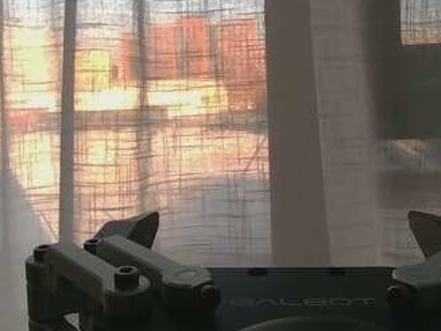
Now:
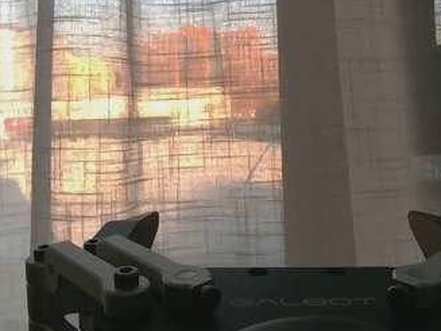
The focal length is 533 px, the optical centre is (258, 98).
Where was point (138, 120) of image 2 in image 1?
[147, 108]
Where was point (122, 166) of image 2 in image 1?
[135, 145]
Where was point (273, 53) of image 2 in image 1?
[260, 53]
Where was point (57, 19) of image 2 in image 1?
[82, 26]
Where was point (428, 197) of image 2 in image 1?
[382, 170]
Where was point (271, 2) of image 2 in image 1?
[257, 11]
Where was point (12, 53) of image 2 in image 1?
[40, 51]
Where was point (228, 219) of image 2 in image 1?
[222, 188]
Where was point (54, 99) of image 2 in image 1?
[78, 90]
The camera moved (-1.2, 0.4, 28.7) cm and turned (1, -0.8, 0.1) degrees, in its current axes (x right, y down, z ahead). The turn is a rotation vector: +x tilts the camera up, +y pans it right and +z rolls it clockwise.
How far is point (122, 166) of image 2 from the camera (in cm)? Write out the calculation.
In image 1: (135, 145)
Lens distortion: small
Corrected for the turn = (135, 145) rotated by (-1, 0.8, -0.1) degrees = (143, 154)
Parallax in x = 143 - 122 = 21 px
Pixels from centre = 143 - 258 = -115 px
Depth = (focal length * move right - pixels from centre * move ahead) / parallax = (533 * (-1.2) - (-115) * 28.7) / 21 = (-639.6 - (-3300.5)) / 21 = 2660.9 / 21 = 126.7 cm
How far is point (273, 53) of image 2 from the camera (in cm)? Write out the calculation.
In image 1: (260, 53)
Lens distortion: small
Corrected for the turn = (260, 53) rotated by (-1, 0.8, -0.1) degrees = (267, 62)
Parallax in y = 62 - 53 = 9 px, too small to triangulate
Estimated depth: about 127.0 cm
